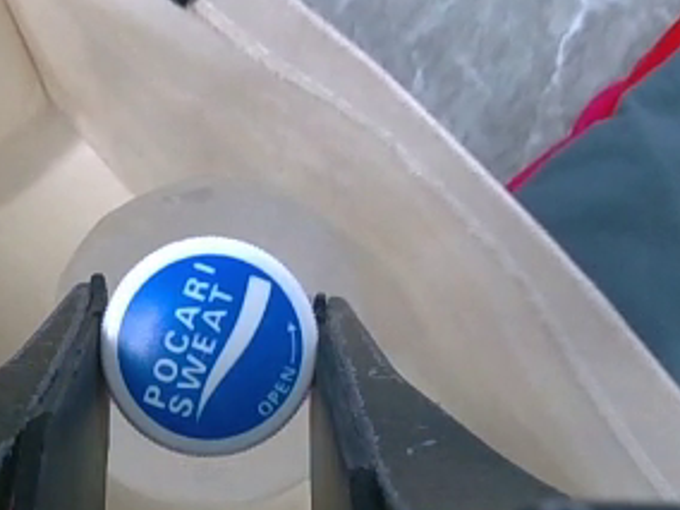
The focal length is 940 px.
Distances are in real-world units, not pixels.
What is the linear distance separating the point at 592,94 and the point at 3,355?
1.053 ft

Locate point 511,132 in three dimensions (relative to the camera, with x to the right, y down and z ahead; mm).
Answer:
(86, -63, 484)

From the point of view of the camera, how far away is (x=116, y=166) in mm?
440

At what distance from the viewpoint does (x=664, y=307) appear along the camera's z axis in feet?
1.351

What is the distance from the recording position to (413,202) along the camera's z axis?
0.774 ft

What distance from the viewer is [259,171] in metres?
0.298

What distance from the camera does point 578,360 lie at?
0.706 feet

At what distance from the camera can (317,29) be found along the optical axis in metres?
0.201

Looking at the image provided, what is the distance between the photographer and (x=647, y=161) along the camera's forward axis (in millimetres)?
424

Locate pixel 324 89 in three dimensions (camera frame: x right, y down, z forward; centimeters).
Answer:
(-0.4, -3.9, 21.9)

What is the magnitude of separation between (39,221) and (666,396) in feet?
1.053

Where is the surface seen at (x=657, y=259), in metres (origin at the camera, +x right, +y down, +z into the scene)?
(0.135, 0.001, 0.415)

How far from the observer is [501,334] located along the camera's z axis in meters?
0.242

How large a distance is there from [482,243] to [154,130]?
16.9cm

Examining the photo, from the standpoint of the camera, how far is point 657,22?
51.0cm

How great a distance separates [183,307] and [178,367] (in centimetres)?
1.6

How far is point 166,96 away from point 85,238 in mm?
157
